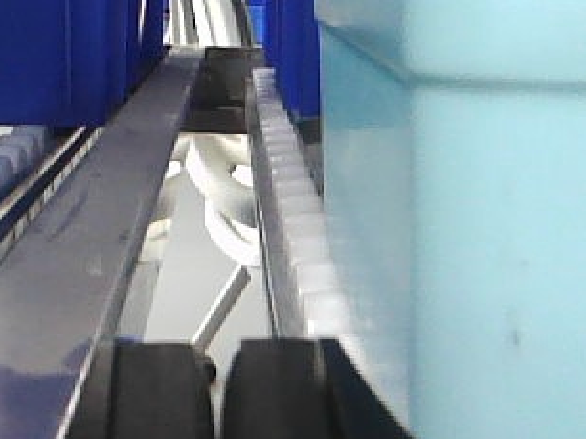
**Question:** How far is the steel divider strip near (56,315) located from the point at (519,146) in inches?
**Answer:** It's about 6.2 inches.

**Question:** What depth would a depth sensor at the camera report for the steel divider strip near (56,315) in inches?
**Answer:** Around 11.6 inches.

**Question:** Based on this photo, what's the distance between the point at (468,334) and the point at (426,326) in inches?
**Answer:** About 0.4 inches.

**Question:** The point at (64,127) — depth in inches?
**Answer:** About 24.2 inches from the camera.

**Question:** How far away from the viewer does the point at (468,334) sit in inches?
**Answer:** It's 8.9 inches away.

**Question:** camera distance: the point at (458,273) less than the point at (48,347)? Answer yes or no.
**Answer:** yes

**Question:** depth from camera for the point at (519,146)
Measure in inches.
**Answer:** Roughly 8.3 inches from the viewpoint.

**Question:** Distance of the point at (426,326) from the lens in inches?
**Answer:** Looks like 8.9 inches.

